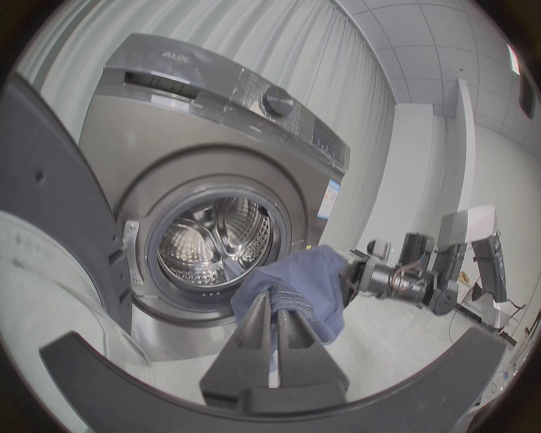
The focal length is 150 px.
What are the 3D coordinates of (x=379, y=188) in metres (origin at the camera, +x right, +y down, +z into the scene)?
(1.781, -0.448, 2.017)

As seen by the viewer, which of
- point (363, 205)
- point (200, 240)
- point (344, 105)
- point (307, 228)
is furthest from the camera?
point (363, 205)

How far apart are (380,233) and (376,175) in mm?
909

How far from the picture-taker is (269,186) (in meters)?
0.301

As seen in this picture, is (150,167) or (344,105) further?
(344,105)

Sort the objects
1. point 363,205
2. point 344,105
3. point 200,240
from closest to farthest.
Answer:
point 200,240
point 344,105
point 363,205

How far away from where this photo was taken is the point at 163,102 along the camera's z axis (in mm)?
144

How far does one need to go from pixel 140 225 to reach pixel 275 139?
280 mm

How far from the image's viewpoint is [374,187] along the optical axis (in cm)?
191.1

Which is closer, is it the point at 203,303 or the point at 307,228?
the point at 203,303

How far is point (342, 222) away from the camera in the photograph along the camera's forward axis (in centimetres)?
173.6

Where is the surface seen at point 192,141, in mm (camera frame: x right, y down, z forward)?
(-115, -112, 188)

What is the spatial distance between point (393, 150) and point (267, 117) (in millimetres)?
2734

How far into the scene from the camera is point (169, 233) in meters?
0.480

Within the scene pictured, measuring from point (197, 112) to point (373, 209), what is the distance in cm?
260.6

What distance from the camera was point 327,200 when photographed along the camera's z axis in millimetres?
408

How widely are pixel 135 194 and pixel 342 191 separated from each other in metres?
1.655

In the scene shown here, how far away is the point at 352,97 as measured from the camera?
108.9cm

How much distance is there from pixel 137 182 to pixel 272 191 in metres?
0.249

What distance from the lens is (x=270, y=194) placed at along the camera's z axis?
31.0 cm

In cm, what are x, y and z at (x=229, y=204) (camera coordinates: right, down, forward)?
(-15.9, -4.5, 56.4)

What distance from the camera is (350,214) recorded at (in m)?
1.764

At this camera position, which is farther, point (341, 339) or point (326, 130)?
point (341, 339)
